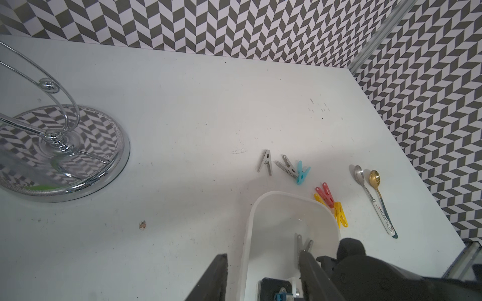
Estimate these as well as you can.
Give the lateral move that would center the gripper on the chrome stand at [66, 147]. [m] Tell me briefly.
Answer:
Roughly 0.276 m left for the chrome stand at [66, 147].
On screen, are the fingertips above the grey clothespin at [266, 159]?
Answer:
No.
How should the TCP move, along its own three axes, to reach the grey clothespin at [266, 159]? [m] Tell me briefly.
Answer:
Go 0.028 m right, 0.082 m down and 0.281 m forward.
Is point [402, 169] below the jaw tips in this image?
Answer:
No.
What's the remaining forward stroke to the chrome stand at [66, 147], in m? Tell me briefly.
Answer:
0.166 m more.
